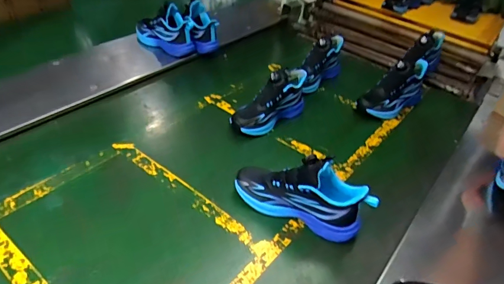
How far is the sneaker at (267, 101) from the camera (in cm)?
101.1
